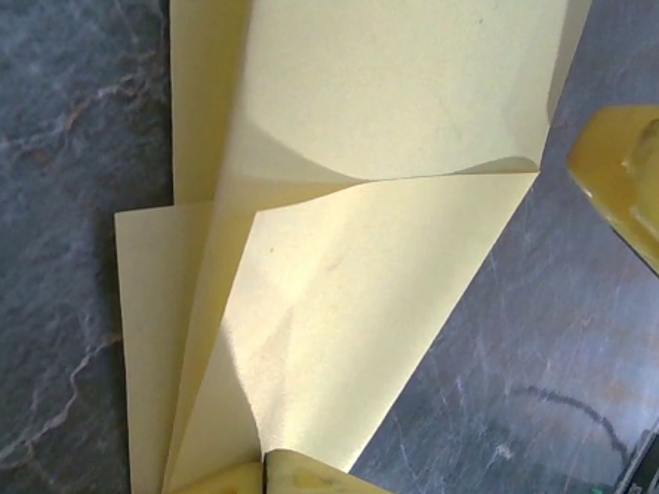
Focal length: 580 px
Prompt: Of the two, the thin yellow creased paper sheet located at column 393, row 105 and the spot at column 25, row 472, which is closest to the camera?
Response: spot at column 25, row 472

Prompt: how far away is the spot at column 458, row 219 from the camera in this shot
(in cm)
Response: 13.4

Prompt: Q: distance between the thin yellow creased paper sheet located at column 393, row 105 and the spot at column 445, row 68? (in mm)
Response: 20

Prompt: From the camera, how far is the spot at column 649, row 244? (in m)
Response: 0.139

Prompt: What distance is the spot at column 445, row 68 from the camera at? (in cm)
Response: 12.1

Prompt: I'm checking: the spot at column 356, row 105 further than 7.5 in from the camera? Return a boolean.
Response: false

